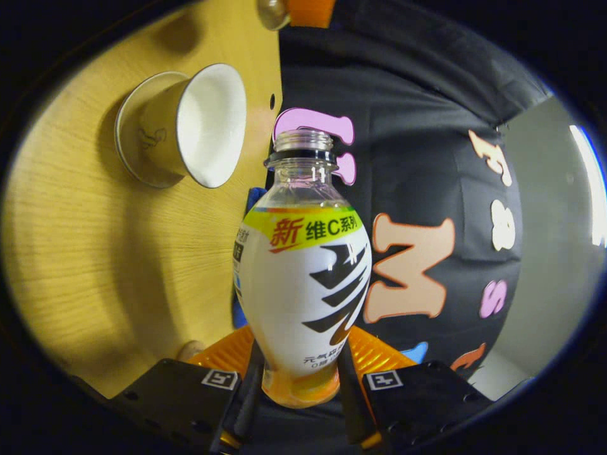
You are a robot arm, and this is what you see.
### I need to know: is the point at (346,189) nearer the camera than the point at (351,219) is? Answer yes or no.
No.

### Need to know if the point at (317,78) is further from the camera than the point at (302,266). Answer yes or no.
Yes.

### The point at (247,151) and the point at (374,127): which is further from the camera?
The point at (374,127).

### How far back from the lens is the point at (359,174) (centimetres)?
64.1 centimetres.

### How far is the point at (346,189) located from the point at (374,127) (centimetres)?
31.5 centimetres.

